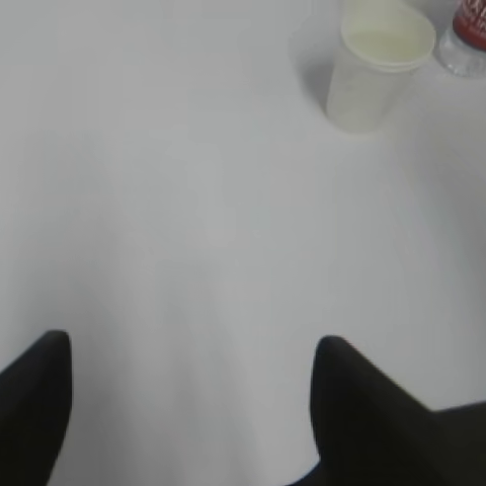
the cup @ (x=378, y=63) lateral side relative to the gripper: right
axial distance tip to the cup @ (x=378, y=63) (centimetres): 29.5
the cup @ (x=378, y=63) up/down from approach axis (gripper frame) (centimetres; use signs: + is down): -5.7
